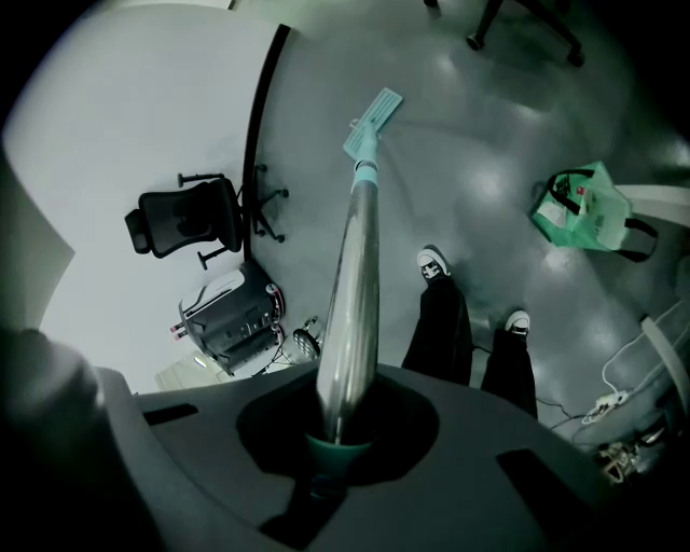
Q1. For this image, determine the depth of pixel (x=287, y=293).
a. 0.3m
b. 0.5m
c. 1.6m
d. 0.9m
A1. c

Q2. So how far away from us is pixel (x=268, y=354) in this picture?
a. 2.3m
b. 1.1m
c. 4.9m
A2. a

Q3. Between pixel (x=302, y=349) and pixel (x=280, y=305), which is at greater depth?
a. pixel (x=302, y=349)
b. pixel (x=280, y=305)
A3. b

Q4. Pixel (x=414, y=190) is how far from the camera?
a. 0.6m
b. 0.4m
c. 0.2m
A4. a

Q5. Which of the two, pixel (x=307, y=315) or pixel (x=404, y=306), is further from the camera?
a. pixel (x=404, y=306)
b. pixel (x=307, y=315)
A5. b

